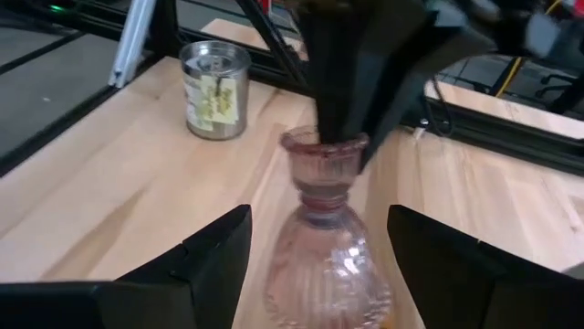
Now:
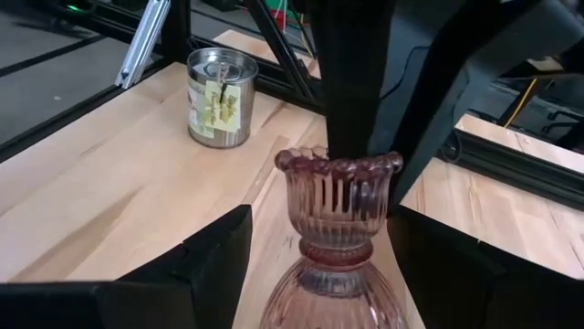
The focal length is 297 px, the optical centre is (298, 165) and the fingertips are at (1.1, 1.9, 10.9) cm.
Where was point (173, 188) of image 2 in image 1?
[178, 184]
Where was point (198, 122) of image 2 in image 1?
[196, 117]
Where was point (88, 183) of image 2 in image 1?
[95, 185]
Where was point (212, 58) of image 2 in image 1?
[204, 52]
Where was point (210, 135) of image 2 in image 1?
[209, 128]
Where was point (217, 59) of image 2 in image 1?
[209, 53]
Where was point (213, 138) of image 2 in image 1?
[213, 131]
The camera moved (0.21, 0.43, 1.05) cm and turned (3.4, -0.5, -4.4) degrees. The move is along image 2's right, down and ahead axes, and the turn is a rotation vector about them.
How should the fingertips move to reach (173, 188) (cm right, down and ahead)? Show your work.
Match in image 1: (178, 184)
Lens distortion: small
With the camera's turn undone = (178, 184) rotated by (-3.4, 0.5, 4.4) degrees = (179, 192)
Shift in x = 179 - 173 = 6 px, too small to triangulate
Depth ≈ 29.4 cm
Right of the camera = (x - centre x) * depth / focal length = (173 - 298) * 29.4 / 297 = -12.4 cm
Down from the camera = (y - centre y) * depth / focal length = (188 - 165) * 29.4 / 297 = 2.3 cm
Offset = (right, down, depth) - fingertips = (-12.4, 2.3, 29.4) - (1.1, 1.9, 10.9) = (-13.5, 0.4, 18.5) cm
Would the fingertips close on that exact spot? no
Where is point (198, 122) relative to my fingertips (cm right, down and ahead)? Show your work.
Match in image 1: (196, 117)
Lens distortion: small
With the camera's turn undone = (196, 117) rotated by (-3.4, 0.5, 4.4) degrees = (203, 128)
Shift in y = 128 - 122 = 6 px, too small to triangulate
Depth ≈ 32.7 cm
Right of the camera = (x - centre x) * depth / focal length = (198 - 298) * 32.7 / 297 = -11.0 cm
Down from the camera = (y - centre y) * depth / focal length = (122 - 165) * 32.7 / 297 = -4.7 cm
Offset = (right, down, depth) - fingertips = (-11.0, -4.7, 32.7) - (1.1, 1.9, 10.9) = (-12.1, -6.6, 21.8) cm
Would the fingertips close on that exact spot? no
